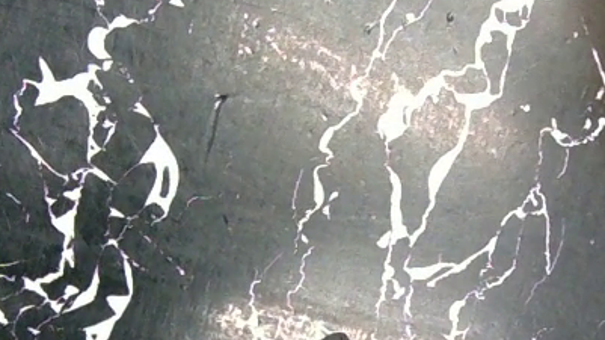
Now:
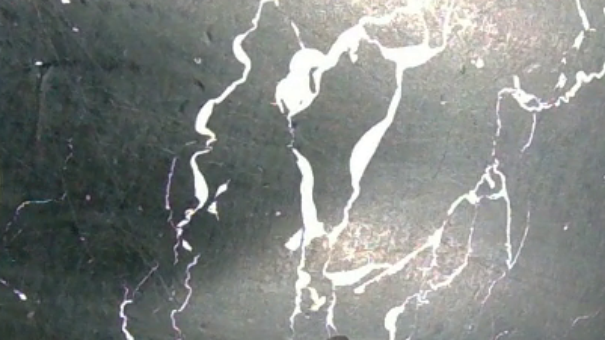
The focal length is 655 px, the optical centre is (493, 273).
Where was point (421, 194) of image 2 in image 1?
[481, 208]
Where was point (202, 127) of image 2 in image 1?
[324, 147]
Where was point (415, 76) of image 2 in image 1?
[479, 115]
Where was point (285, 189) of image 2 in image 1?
[380, 198]
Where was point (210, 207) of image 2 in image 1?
[324, 209]
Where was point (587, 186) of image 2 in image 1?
out of view
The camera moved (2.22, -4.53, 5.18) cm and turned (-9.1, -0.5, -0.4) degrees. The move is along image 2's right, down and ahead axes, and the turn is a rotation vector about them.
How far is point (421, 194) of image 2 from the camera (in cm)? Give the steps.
Match in image 1: (481, 208)
Lens distortion: small
Corrected for the turn = (481, 208) rotated by (9.1, 0.5, 0.4) degrees = (487, 100)
Disparity in y = 100 - 194 = -94 px
Pixels from centre = 100 - 273 = -173 px
Depth = (focal length * move down - pixels from centre * move ahead) / disparity = (655 * (-4.53) - (-173) * 5.18) / (-94) = (-2967.15 - (-896.14)) / (-94) = -2071.01 / (-94) = 22.0 cm
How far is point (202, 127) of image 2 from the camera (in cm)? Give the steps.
Match in image 1: (324, 147)
Lens distortion: small
Corrected for the turn = (324, 147) rotated by (9.1, 0.5, 0.4) degrees = (324, 34)
Disparity in x = 324 - 202 = 122 px
Pixels from centre = 324 - 493 = -169 px
Depth = (focal length * move right - pixels from centre * move ahead) / disparity = (655 * 2.22 - (-169) * 5.18) / 122 = (1454.1 - (-875.42)) / 122 = 2329.52 / 122 = 19.1 cm
